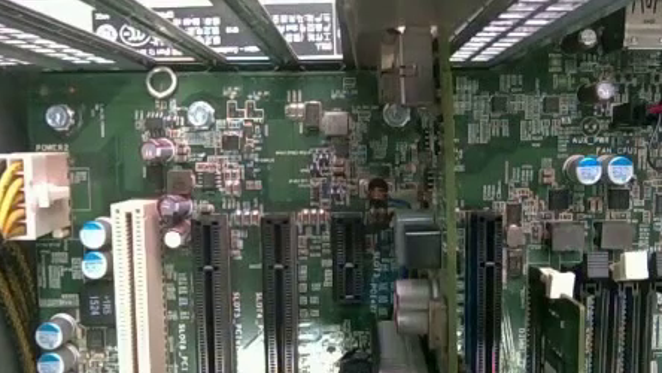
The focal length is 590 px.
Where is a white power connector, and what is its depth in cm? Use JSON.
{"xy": [46, 188], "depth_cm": 15.8}
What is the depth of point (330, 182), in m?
0.177
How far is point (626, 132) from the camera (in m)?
0.178
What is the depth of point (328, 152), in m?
0.177
